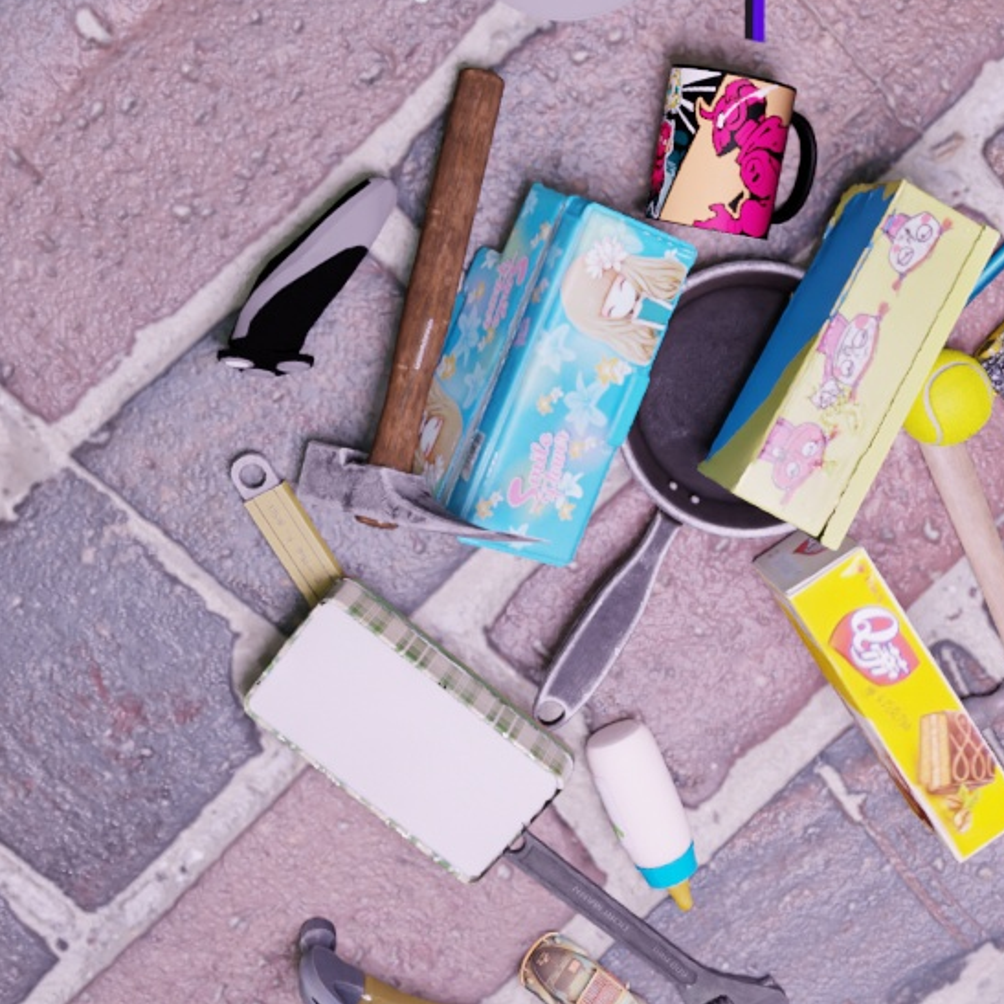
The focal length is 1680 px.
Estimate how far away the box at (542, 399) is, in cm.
110.2
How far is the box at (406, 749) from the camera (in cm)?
112.3
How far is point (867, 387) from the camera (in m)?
1.026
